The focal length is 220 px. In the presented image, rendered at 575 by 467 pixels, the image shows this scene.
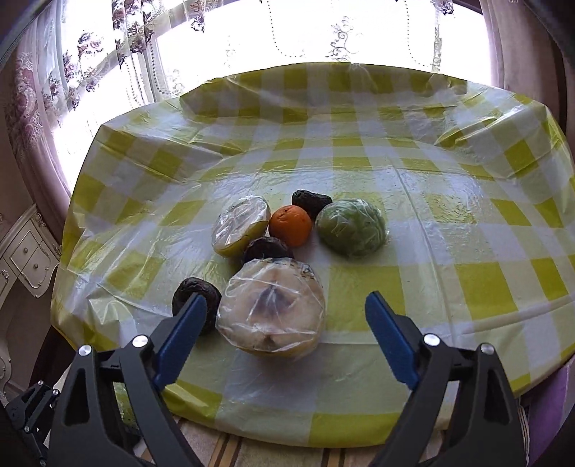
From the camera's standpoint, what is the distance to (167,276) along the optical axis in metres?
0.195

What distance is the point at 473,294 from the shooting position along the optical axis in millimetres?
123

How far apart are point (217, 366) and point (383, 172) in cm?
29.3

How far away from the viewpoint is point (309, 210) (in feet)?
0.667

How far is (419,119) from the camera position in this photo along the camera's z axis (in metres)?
0.374

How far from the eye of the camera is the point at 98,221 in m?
0.270

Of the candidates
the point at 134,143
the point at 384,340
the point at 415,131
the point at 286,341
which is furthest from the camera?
the point at 415,131

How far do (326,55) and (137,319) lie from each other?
0.634 meters

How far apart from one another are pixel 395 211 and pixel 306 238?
9.9cm

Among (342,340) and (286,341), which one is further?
(342,340)

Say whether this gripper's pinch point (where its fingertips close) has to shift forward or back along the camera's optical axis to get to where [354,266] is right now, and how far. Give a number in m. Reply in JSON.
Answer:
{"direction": "forward", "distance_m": 0.041}

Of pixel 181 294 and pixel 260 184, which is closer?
pixel 181 294

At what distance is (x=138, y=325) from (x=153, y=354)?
0.127m

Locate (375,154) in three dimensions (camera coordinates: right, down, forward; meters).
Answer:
(0.146, -0.135, 0.327)

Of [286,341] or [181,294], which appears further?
[181,294]

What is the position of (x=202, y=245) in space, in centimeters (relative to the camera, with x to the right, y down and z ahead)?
(-8.8, 1.0, 22.1)

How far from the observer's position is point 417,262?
15.9cm

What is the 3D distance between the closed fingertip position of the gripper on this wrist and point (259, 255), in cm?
4.4

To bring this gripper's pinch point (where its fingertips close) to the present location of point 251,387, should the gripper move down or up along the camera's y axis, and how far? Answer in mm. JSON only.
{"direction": "down", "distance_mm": 56}

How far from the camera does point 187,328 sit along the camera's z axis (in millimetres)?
86

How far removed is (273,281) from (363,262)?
82 millimetres

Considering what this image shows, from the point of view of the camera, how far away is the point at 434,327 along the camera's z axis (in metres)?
0.116

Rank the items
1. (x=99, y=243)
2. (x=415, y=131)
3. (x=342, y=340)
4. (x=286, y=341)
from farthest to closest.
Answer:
(x=415, y=131)
(x=99, y=243)
(x=342, y=340)
(x=286, y=341)

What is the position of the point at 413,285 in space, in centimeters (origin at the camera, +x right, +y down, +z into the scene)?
(9.6, 3.7, 14.6)

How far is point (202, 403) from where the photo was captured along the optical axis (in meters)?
0.104

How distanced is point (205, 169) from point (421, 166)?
1.231 ft

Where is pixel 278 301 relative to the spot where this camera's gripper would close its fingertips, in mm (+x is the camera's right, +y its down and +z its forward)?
(-6, -1, -9)
